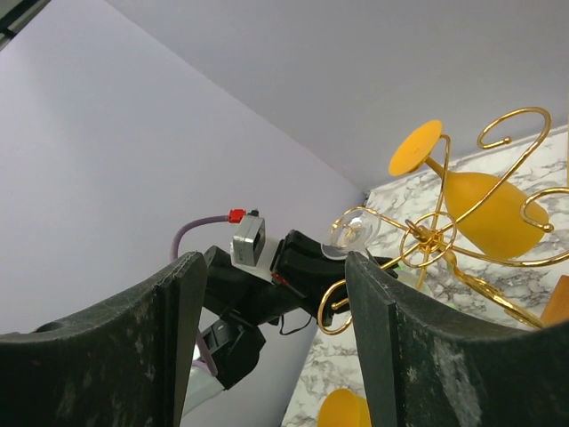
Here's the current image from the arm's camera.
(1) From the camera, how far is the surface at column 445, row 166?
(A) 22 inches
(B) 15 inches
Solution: B
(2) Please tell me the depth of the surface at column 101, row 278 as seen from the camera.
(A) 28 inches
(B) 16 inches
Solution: A
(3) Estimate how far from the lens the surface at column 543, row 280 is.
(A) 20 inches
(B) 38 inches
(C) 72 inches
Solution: A
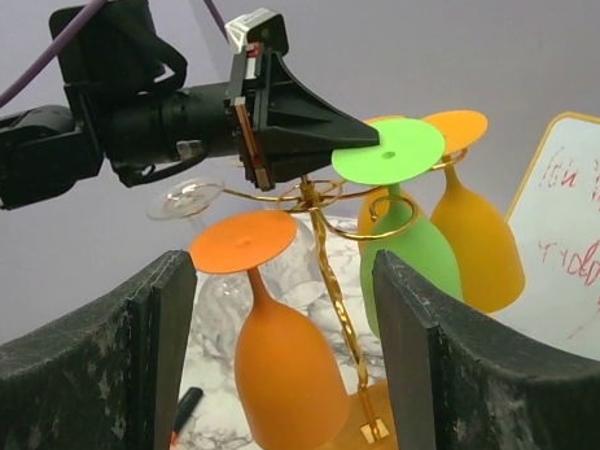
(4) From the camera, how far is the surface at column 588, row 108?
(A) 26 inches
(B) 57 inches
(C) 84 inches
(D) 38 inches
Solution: A
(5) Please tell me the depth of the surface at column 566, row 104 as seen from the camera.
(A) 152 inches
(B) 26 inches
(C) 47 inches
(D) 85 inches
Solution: B
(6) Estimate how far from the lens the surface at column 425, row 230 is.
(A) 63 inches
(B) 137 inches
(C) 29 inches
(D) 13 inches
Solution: D
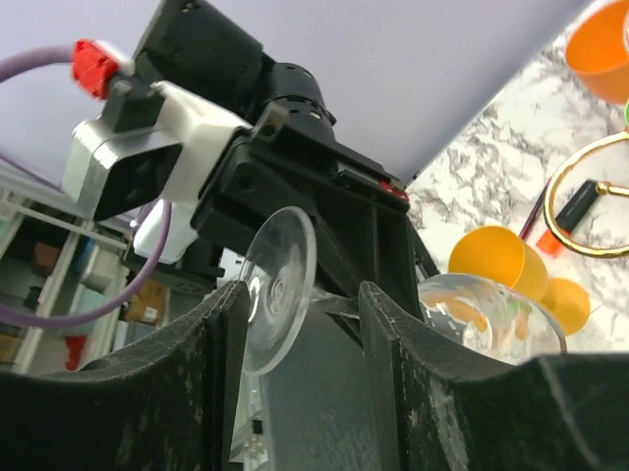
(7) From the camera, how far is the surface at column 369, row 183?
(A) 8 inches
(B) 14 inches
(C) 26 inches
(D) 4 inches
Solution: A
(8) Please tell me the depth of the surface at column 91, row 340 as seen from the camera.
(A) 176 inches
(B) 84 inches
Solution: B
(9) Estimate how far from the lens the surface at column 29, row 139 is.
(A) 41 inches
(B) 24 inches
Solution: B
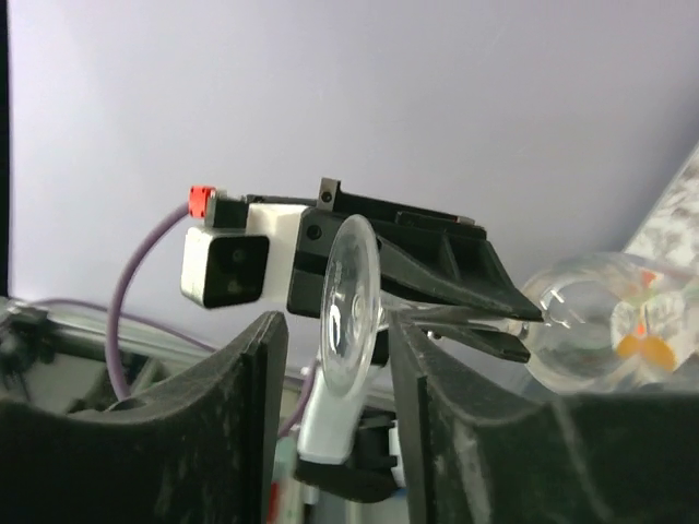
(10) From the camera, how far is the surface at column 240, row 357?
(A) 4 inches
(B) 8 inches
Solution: A
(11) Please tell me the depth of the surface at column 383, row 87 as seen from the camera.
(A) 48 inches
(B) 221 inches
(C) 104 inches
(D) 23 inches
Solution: D
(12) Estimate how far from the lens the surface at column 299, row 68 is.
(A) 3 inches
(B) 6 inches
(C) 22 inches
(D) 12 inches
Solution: C
